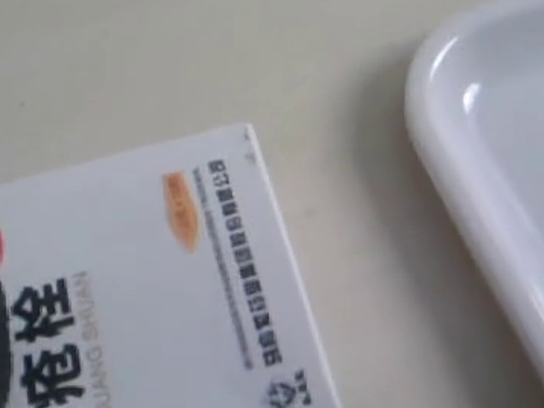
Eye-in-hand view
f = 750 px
### What lateral and vertical jog brings the TCP onto the line toward the box located at [155, 323]? [centimetres]
left 2.5, then up 0.2

